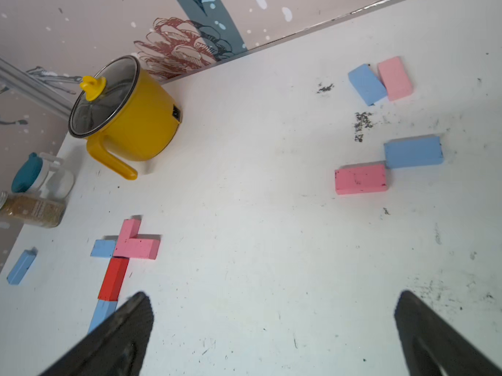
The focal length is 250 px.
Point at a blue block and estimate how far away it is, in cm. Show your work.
Position in the image: (413, 151)
Opposite edges: (411, 137), (415, 166)
Size in the image = √((415 - 411)² + (166 - 137)²) = 29 px
True size ≈ 3.5 cm
Distance from the camera = focal length × true size / size in the image = 250 × 3.5 / 29 = 30.2 cm
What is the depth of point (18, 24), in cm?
55.9
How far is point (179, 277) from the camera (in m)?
0.37
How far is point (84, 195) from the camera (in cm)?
56.2
